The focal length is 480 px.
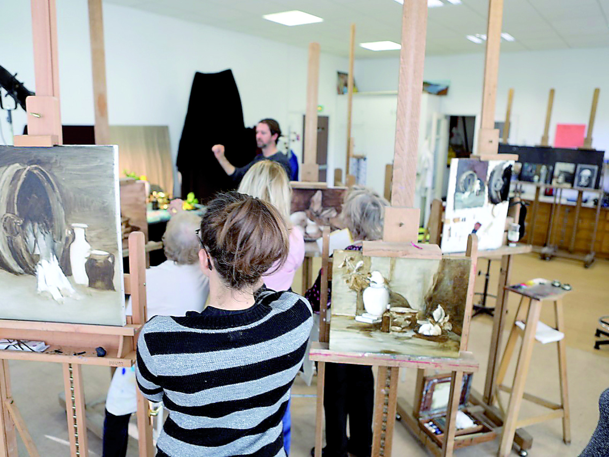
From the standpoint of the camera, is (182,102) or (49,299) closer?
(49,299)

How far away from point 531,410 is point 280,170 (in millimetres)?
1942

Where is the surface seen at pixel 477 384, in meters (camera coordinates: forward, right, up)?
(2.89, 1.05, -0.95)

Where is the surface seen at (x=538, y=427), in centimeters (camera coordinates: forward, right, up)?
(249, 123, -104)

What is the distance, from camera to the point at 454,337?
1573mm

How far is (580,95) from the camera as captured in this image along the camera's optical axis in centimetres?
619

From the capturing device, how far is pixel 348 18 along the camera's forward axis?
183 inches

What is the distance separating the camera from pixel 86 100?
160 inches

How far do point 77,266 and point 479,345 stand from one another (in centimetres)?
281

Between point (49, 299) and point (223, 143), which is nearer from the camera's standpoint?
point (49, 299)

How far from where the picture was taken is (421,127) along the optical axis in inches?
268

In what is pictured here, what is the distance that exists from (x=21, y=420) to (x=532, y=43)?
6310mm

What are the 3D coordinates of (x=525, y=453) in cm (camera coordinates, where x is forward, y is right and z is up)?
(224, 104, -106)

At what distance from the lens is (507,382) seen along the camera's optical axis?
3.00 metres

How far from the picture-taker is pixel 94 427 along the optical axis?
89.7 inches

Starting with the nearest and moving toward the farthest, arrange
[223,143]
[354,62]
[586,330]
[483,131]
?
1. [483,131]
2. [586,330]
3. [223,143]
4. [354,62]

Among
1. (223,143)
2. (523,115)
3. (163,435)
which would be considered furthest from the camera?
(523,115)

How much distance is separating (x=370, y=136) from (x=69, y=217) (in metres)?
6.22

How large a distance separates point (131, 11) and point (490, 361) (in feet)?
13.7

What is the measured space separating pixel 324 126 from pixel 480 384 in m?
5.16

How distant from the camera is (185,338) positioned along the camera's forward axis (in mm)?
923

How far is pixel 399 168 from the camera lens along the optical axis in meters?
1.59

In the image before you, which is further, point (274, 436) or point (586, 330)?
point (586, 330)
